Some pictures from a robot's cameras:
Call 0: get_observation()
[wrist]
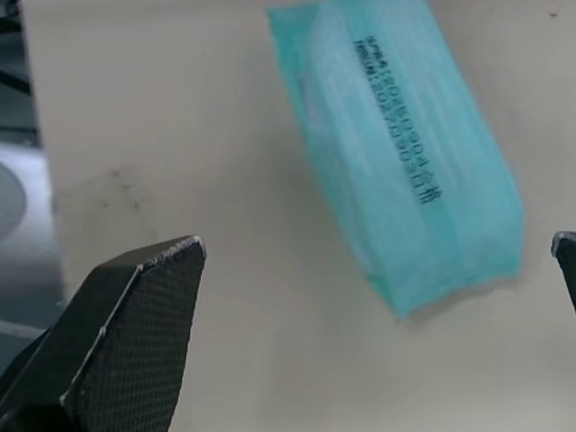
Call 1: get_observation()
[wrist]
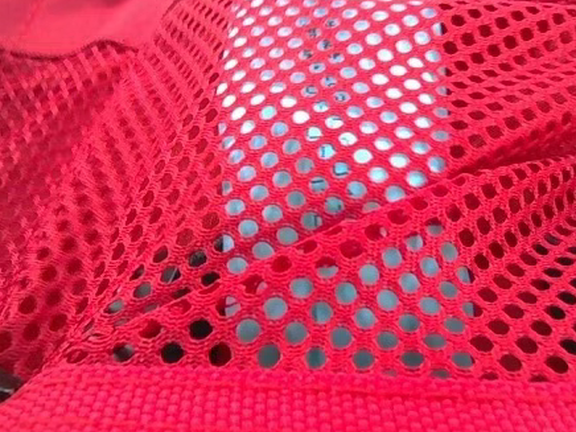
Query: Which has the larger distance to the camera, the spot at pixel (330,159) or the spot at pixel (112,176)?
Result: the spot at pixel (112,176)
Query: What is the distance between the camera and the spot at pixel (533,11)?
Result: about 0.105 meters
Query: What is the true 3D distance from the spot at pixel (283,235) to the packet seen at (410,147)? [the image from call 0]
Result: about 0.043 meters
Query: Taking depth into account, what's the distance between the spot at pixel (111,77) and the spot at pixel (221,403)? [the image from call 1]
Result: about 0.106 meters
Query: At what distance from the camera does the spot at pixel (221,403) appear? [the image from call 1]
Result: about 0.070 meters
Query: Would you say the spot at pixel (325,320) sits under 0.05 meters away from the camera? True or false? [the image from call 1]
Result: false
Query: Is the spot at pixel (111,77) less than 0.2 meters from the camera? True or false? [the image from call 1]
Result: true
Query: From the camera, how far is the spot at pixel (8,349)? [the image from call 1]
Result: about 0.089 meters
